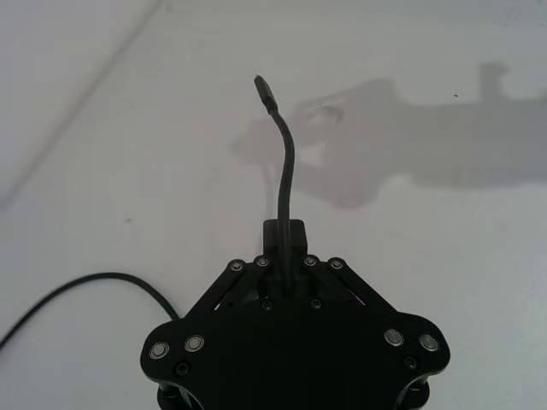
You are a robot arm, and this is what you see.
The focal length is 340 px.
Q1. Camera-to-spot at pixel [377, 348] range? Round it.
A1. 4 inches

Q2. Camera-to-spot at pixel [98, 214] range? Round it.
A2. 11 inches

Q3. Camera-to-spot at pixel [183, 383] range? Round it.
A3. 4 inches

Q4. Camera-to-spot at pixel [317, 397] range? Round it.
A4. 3 inches

